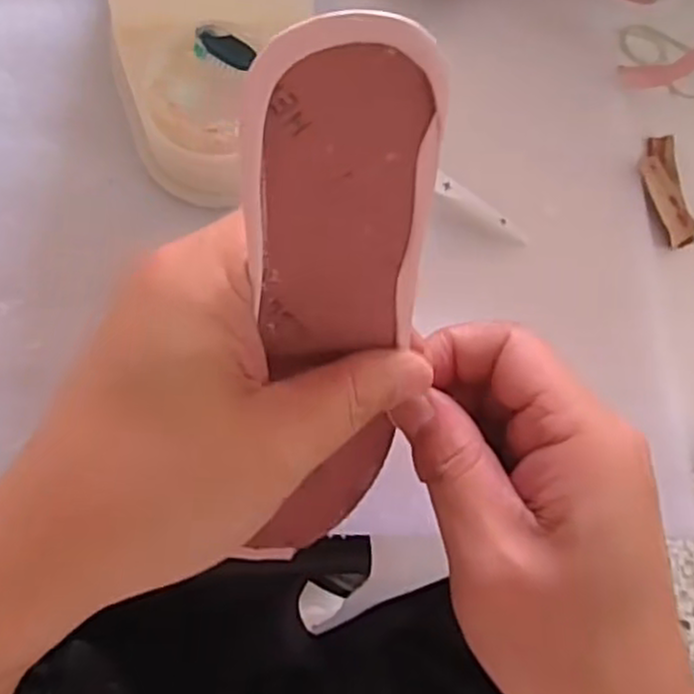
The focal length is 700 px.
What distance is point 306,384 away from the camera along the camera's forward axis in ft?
0.69

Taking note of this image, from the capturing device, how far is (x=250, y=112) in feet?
0.52

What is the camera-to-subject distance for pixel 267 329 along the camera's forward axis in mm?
213

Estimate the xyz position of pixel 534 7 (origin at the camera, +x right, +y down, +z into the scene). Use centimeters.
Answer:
(10.5, -19.0, 37.3)

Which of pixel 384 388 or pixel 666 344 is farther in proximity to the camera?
pixel 666 344

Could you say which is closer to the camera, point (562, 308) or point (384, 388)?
point (384, 388)

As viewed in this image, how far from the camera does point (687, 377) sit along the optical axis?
359 mm

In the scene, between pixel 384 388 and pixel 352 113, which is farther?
pixel 384 388

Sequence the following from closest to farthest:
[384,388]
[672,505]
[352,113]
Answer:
[352,113], [384,388], [672,505]

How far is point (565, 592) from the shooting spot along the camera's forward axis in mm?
218

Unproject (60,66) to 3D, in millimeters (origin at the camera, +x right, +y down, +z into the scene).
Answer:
(-152, -148, 342)

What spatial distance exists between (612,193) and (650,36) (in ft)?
0.38

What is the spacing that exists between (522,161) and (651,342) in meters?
0.11

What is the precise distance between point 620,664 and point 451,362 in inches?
3.72

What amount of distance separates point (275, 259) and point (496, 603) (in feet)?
0.39

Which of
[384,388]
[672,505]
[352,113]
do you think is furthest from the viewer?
[672,505]

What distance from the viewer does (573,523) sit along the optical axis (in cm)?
21.8

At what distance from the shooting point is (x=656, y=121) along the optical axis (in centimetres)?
39.1

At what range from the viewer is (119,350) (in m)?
0.19

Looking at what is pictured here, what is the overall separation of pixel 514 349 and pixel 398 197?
0.08 metres

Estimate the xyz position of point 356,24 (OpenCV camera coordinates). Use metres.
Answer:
(0.002, -0.073, 0.148)

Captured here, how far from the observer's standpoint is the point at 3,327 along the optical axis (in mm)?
314
